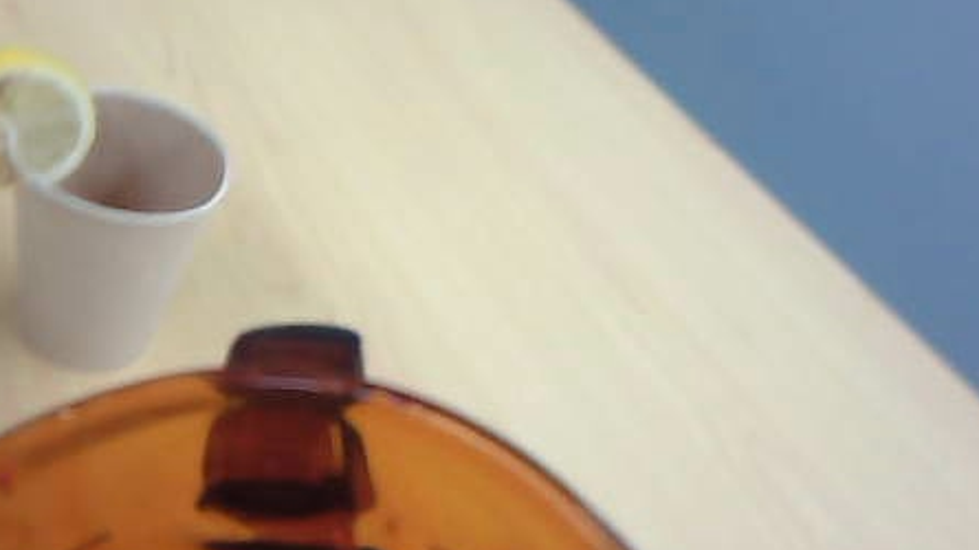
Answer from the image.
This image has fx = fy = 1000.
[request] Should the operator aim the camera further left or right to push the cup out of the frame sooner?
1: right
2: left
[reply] 1
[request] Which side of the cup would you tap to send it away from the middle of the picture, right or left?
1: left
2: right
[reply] 2
